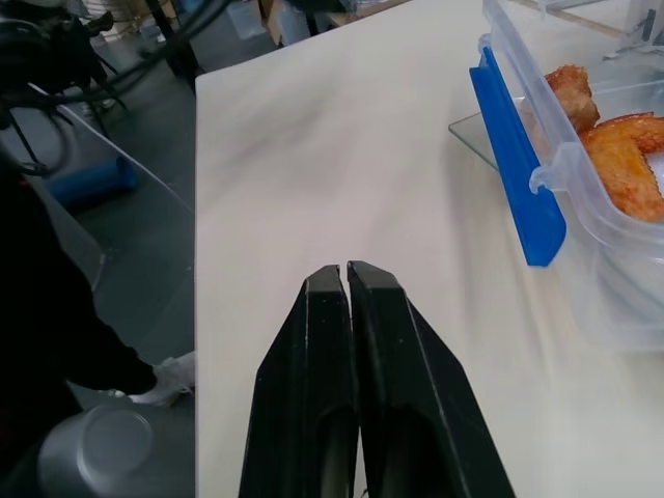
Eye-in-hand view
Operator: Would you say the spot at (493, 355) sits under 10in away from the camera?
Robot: Yes
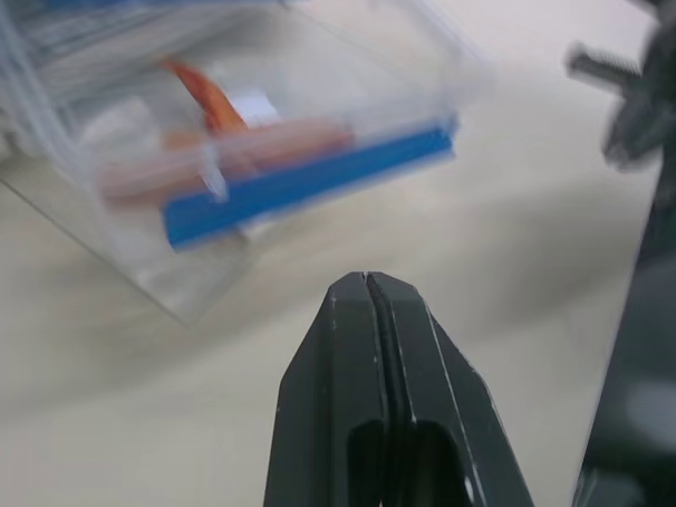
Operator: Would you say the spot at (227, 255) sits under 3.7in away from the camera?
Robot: No
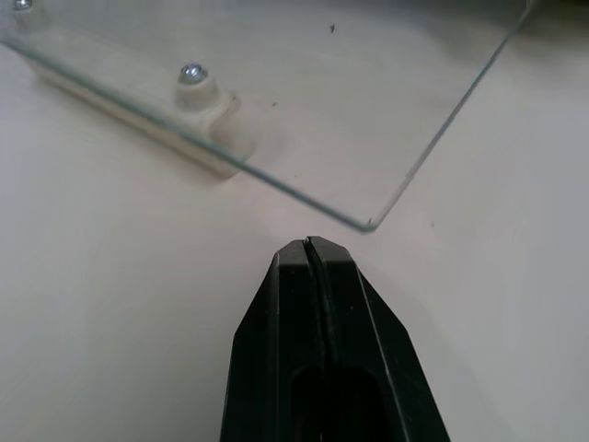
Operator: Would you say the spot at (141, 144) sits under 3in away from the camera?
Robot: No
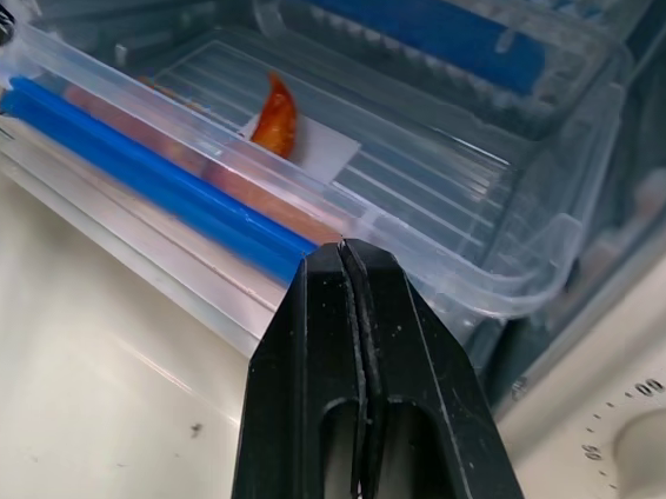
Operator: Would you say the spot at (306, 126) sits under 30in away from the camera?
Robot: Yes
